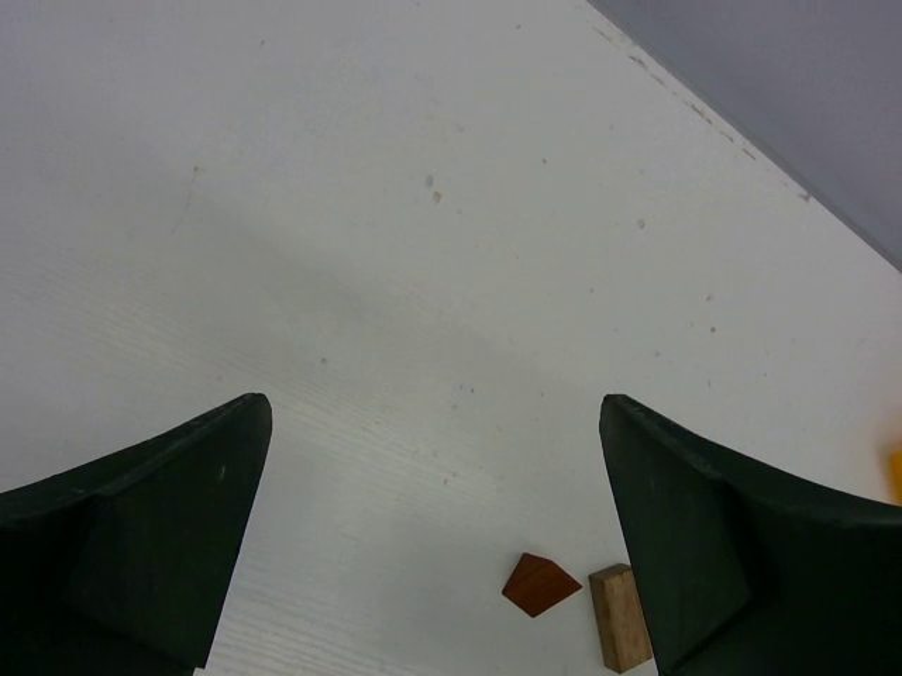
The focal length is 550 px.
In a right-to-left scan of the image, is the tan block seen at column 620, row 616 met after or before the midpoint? Before
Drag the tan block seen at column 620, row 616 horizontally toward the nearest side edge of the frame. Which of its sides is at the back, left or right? Left
